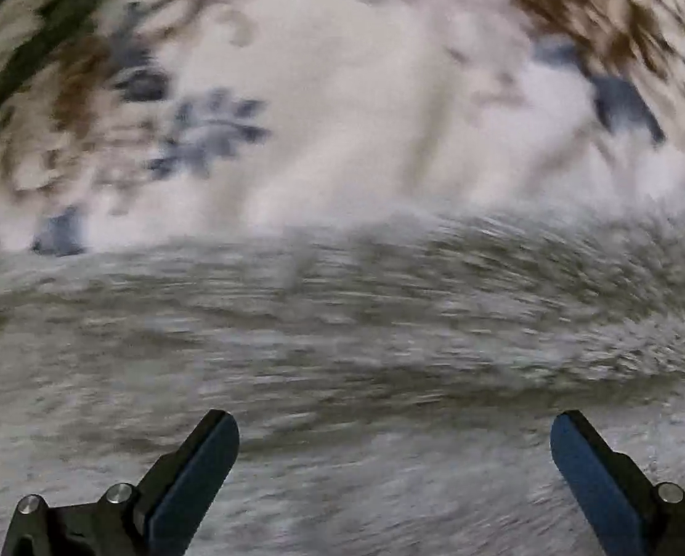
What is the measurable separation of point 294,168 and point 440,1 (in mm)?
121

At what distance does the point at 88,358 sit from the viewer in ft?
0.495

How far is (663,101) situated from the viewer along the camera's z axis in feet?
0.418

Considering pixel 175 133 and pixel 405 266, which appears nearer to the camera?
pixel 405 266

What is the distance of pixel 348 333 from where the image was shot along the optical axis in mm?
134

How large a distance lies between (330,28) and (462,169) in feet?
0.330

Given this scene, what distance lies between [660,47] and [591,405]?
218mm

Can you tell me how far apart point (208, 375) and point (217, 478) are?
0.055 meters

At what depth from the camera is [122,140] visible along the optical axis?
6.52 inches

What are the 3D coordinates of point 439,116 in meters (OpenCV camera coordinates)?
(0.038, -0.068, 0.141)

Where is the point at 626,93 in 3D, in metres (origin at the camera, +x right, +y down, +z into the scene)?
(0.138, -0.098, 0.131)

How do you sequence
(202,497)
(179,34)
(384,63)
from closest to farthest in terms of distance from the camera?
(202,497) < (384,63) < (179,34)

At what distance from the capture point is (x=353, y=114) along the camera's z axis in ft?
0.479

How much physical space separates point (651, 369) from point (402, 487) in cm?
11.6

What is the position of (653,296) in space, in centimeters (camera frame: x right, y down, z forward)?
(13.1, 0.6, 11.7)

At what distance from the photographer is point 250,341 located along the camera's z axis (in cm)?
13.9

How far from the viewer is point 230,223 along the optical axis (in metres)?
0.147

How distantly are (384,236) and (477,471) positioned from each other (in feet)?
0.313

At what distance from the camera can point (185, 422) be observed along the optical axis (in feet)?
0.455

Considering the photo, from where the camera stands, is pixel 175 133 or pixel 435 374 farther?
pixel 175 133

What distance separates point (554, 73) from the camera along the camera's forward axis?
137 mm

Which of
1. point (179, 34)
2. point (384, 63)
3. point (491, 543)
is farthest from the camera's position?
point (179, 34)

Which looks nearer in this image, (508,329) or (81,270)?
(508,329)
